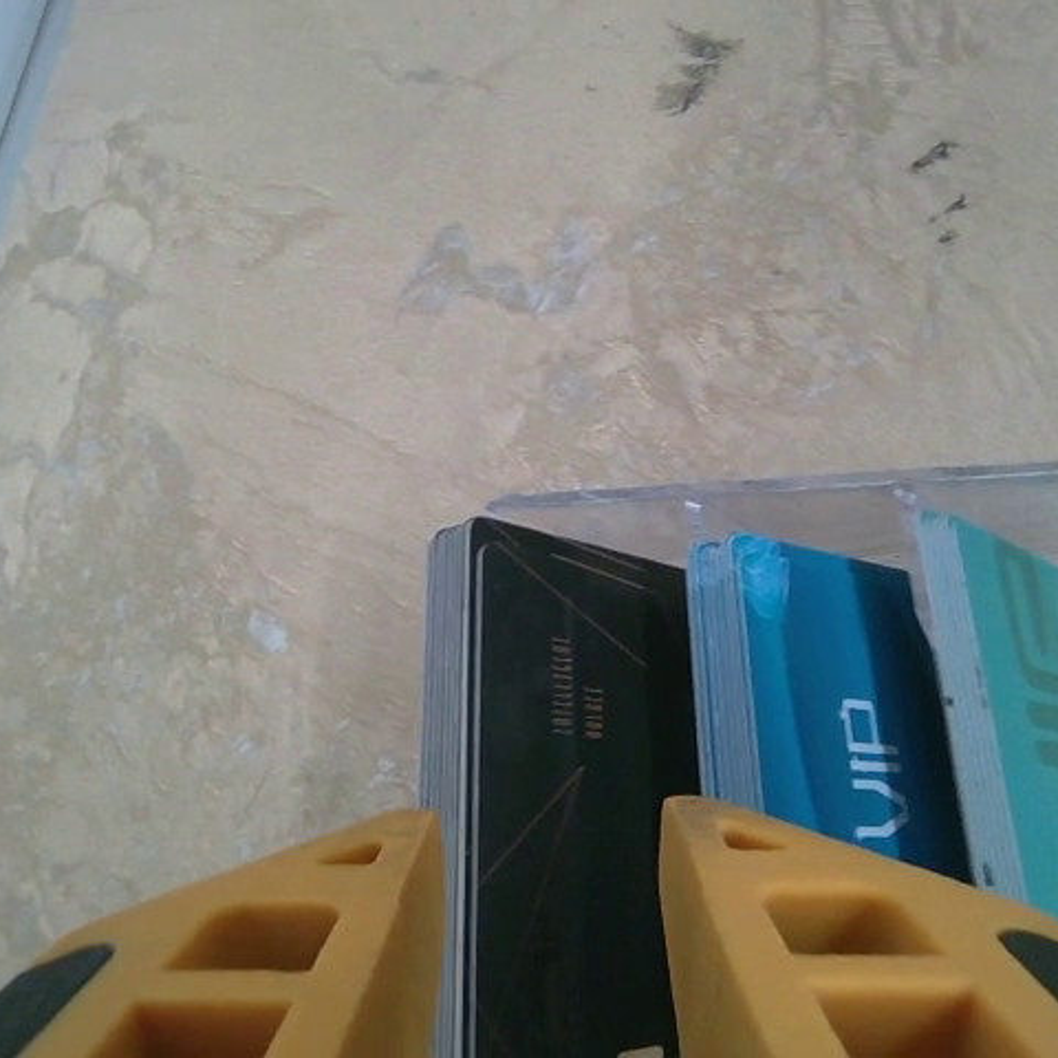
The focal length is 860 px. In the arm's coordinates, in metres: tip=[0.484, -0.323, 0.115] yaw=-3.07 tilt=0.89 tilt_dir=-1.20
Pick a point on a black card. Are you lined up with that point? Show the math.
Black card: at (583, 717)
Where the gripper would land, going straight down: (625, 844)
Offset right in the image ≈ -0.006 m
Offset up in the image ≈ 0.017 m
Image right, in the arm's axes = (cos(yaw), sin(yaw)) = (cos(-3.07), sin(-3.07)) = (-0.997, -0.072)
Image up, in the arm's axes = (-sin(yaw), cos(yaw)) = (0.072, -0.997)
Move = offset right × image right + offset up × image up = -0.006 × (-0.997, -0.072) + 0.017 × (0.072, -0.997) = (0.007, -0.017) m
Target = tip + move = (0.484, -0.323) + (0.007, -0.017) = (0.491, -0.340) m
Length of the move = √(0.007² + (-0.017)²) = 0.018 m
Lined up (within 0.02 m)? 0.018 < 0.02, so yes
